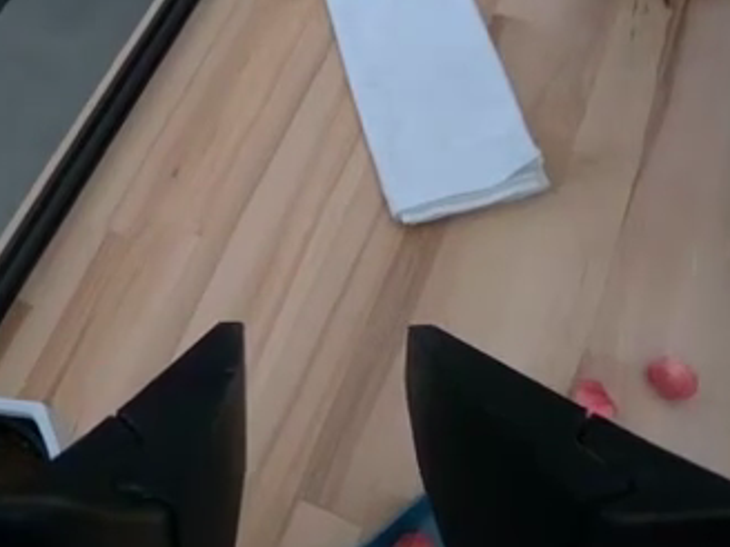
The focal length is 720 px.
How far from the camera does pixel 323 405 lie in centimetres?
48.1

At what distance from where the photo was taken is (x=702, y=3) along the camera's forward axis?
0.62 meters

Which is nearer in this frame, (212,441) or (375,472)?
(212,441)

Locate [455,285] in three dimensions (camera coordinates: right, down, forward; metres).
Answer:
(0.060, 0.008, 0.515)

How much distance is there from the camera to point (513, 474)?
7.6cm

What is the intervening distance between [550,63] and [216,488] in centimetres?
57.2

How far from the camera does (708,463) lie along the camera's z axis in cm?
47.2

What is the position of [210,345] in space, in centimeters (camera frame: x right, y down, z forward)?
(-2.1, 1.0, 9.5)

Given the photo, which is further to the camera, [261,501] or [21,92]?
[21,92]

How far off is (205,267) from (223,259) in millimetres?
15

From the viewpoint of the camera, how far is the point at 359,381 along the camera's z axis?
0.49 meters

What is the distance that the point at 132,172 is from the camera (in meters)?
0.55

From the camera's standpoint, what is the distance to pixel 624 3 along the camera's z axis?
61.7 centimetres

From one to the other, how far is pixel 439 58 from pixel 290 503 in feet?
1.18

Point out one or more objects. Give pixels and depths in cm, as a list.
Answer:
- folded white cloth (435, 87): 57.5 cm

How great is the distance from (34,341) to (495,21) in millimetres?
447

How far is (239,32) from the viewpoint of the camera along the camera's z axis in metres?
0.61

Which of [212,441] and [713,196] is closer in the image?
[212,441]
